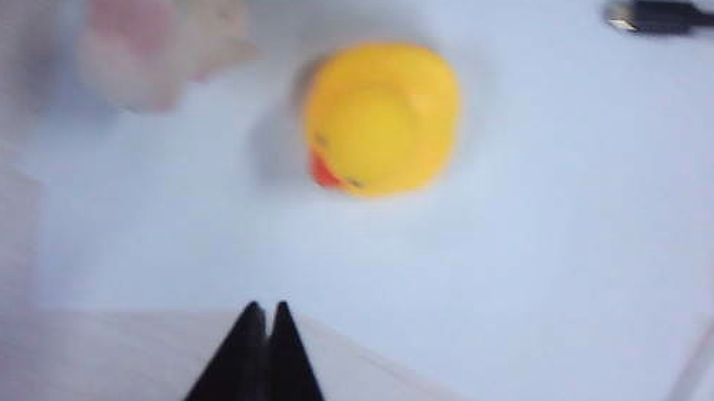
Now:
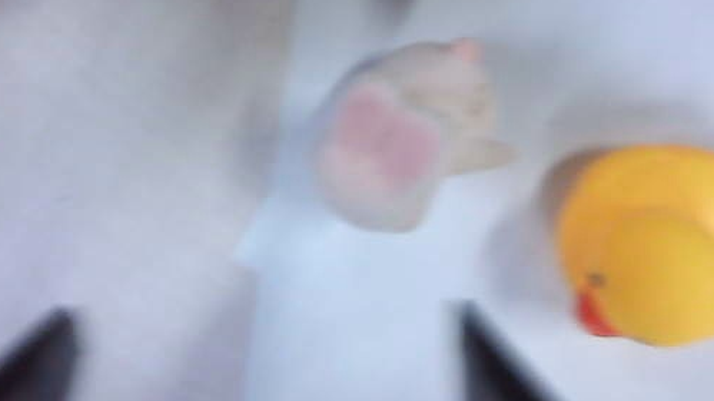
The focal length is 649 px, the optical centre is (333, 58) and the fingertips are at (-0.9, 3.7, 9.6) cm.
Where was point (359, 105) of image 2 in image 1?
out of view
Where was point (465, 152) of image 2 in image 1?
[216, 47]
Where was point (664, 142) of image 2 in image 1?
[382, 40]
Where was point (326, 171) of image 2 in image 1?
[86, 58]
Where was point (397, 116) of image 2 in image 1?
out of view
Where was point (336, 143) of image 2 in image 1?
[90, 29]
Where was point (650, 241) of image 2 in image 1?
[361, 107]
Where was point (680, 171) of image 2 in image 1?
[387, 56]
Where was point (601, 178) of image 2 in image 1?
[330, 69]
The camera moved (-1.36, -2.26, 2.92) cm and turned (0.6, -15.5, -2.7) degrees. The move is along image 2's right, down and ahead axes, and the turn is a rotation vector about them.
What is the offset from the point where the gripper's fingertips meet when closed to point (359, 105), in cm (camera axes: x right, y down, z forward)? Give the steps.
Same point in image 1: out of view, so can't triangulate
Estimated depth: about 11.9 cm
Right of the camera = (x - centre x) * depth / focal length = (359 - 333) * 11.9 / 649 = 0.5 cm
Down from the camera = (y - centre y) * depth / focal length = (105 - 58) * 11.9 / 649 = 0.9 cm
Offset = (right, down, depth) - fingertips = (0.5, 0.9, 11.9) - (-0.9, 3.7, 9.6) = (1.4, -2.8, 2.3) cm
Would closing now pinch that exact spot? no
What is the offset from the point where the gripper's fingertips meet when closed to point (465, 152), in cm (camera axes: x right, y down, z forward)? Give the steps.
Same point in image 1: (216, 47)
Lens distortion: small
With the camera's turn undone = (216, 47) rotated by (-0.6, 15.5, 2.7) degrees = (393, 53)
Parallax in y = 53 - 152 = -99 px
Pixels from centre = 53 - 58 = -5 px
Depth = (focal length * move down - pixels from centre * move ahead) / parallax = (649 * (-2.26) - (-5) * 2.92) / (-99) = (-1466.74 - (-14.6)) / (-99) = -1452.14 / (-99) = 14.7 cm
Right of the camera = (x - centre x) * depth / focal length = (465 - 333) * 14.7 / 649 = 3.0 cm
Down from the camera = (y - centre y) * depth / focal length = (152 - 58) * 14.7 / 649 = 2.1 cm
Offset = (right, down, depth) - fingertips = (3.0, 2.1, 14.7) - (-0.9, 3.7, 9.6) = (3.9, -1.6, 5.1) cm
Would closing now pinch that exact spot? no
